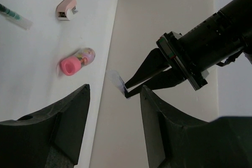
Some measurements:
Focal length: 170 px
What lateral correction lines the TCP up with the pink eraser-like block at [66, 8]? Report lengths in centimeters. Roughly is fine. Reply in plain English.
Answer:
From here, 11 cm to the left.
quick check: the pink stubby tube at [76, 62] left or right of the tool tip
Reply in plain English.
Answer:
The pink stubby tube at [76, 62]? left.
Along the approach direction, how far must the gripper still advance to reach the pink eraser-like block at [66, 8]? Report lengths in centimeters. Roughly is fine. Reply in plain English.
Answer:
Looks like 24 cm.
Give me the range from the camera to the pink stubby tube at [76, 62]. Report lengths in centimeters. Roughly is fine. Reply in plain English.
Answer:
Its depth is about 40 cm.
